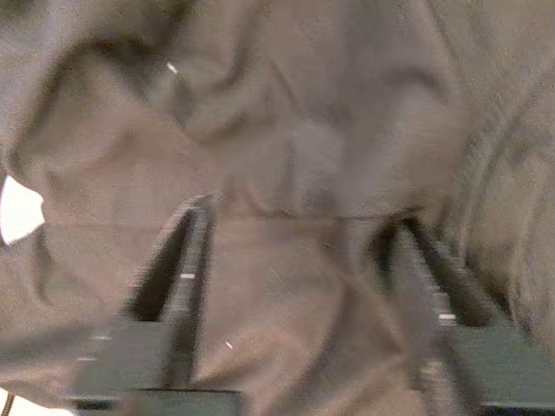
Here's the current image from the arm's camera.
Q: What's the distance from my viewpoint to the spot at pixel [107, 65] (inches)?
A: Somewhere near 5.3 in.
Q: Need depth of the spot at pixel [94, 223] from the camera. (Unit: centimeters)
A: It's about 16.3 cm away.
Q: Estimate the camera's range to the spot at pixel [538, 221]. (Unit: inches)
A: I'd say 4.8 in.
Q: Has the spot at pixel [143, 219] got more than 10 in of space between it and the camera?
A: No.
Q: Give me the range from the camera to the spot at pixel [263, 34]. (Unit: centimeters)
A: About 12.9 cm.
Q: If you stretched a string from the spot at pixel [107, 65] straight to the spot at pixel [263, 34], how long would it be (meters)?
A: Somewhere around 0.058 m.
